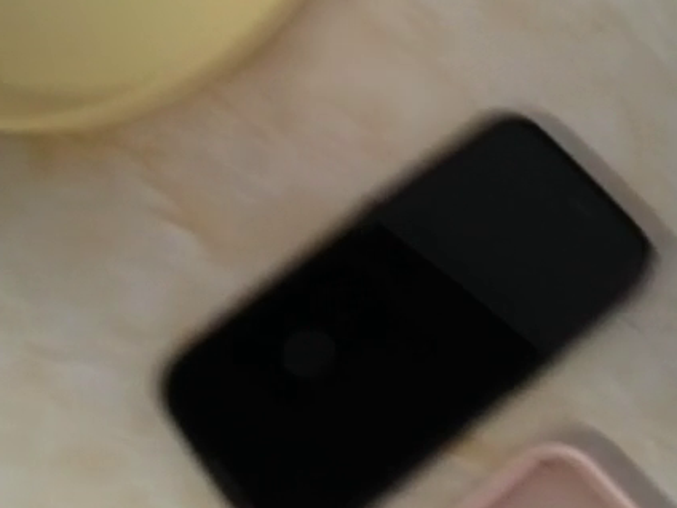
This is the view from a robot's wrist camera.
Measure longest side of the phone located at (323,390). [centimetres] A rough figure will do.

It's about 15 cm long.

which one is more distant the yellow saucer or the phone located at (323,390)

That's the yellow saucer.

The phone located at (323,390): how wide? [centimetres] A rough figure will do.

It measures about 7 cm.

